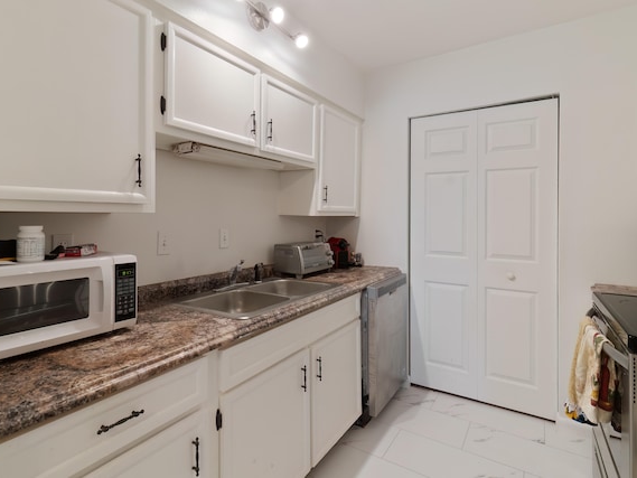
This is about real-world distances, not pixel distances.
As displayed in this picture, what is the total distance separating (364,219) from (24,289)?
2.36 metres

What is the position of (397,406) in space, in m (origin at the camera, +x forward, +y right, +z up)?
(2.54, 0.56, -1.19)

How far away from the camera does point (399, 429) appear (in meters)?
2.26

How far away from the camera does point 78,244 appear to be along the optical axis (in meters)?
1.39

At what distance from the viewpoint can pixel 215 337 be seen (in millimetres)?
1192

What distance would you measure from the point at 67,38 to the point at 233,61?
737 millimetres

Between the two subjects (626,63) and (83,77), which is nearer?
(83,77)

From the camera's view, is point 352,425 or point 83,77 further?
point 352,425

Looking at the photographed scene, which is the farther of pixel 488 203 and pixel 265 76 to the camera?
pixel 488 203

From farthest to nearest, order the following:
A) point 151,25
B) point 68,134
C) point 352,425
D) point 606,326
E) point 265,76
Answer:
point 352,425 → point 265,76 → point 606,326 → point 151,25 → point 68,134

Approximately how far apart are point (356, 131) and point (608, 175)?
1.65 metres

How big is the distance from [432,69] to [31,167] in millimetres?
2611

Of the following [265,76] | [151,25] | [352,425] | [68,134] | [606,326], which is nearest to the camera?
[68,134]

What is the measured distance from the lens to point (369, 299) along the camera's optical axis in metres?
2.22

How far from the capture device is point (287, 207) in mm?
2543

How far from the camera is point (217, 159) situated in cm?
191

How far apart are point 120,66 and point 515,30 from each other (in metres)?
2.39

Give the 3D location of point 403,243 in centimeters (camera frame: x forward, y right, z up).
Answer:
(283, 67, -4)

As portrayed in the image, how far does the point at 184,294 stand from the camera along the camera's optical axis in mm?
1825

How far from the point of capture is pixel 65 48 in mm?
1061

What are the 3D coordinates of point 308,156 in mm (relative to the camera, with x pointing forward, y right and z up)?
(2269, -66, 528)

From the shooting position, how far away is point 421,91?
2.74m

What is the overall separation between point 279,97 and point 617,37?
6.52 ft
